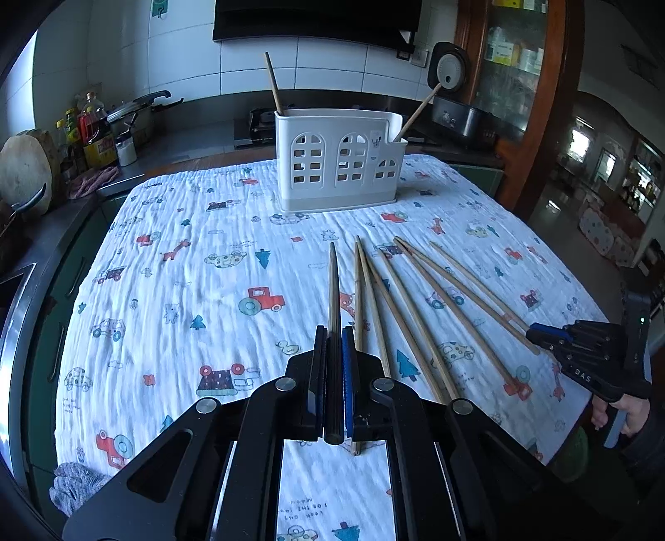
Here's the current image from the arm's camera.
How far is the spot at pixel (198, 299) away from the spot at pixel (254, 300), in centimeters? 6.2
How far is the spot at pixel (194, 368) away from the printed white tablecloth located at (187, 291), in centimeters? 9.2
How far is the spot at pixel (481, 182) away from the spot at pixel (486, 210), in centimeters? 61.5
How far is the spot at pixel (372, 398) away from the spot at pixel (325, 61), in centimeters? 125.6
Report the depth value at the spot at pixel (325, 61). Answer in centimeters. 87.2
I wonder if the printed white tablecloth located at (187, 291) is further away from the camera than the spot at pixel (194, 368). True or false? True.
